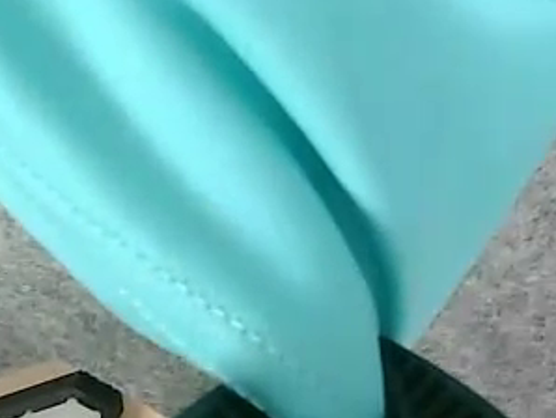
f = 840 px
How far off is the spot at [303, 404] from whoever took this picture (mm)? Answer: 113
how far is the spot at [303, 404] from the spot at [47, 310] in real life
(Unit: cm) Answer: 14.7
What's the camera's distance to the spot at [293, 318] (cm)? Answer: 11.2
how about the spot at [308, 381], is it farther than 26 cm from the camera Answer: No
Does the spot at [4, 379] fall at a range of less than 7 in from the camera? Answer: No
